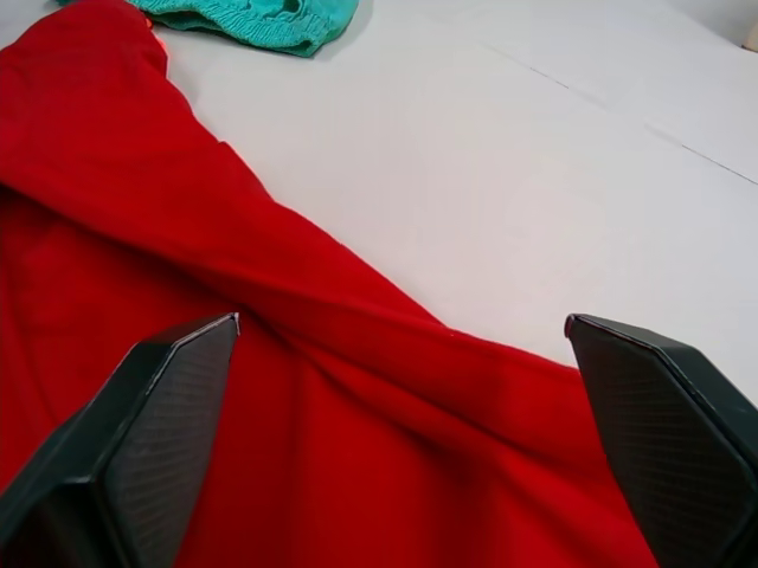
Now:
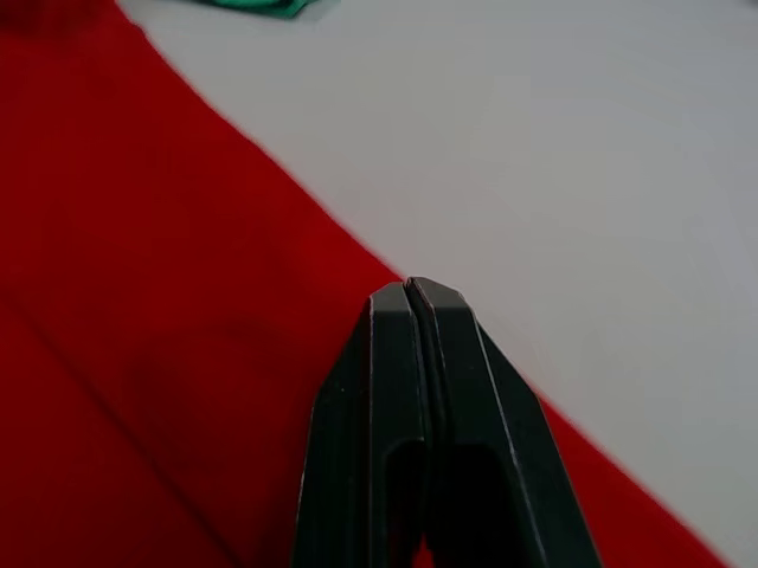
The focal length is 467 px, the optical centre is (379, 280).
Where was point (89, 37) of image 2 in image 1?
[152, 43]
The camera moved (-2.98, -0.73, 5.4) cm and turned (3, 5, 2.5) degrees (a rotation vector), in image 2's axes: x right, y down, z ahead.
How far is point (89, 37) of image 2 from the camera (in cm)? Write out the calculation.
Match in image 1: (152, 43)
Lens distortion: small
With the camera's turn undone = (152, 43) rotated by (-3, -5, -2.5) degrees = (96, 74)
Parallax in y = 74 - 37 = 37 px
Pixels from centre = 74 - 280 = -206 px
Depth = (focal length * move down - pixels from centre * move ahead) / parallax = (467 * (-0.73) - (-206) * 5.4) / 37 = (-340.91 - (-1112.4)) / 37 = 771.49 / 37 = 20.9 cm
